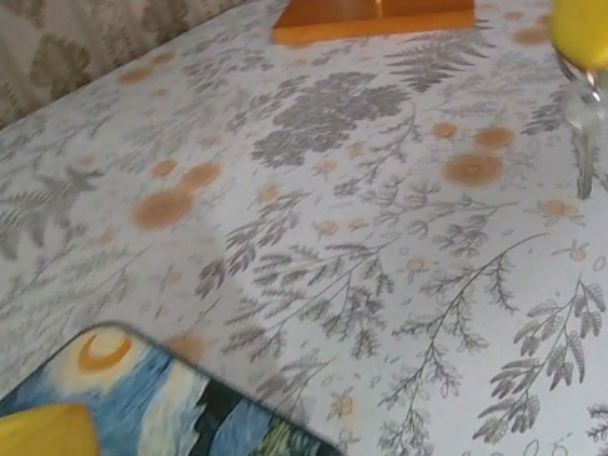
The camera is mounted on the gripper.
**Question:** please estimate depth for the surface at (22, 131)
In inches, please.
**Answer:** 22.9 inches

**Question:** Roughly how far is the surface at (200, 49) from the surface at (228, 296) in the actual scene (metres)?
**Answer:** 0.404 metres

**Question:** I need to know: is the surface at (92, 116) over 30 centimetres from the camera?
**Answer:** yes

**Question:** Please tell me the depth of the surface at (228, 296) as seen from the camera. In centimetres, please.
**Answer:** 34.0 centimetres

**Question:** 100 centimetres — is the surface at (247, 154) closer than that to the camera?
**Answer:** yes

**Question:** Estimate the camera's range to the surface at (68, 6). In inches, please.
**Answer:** 24.3 inches

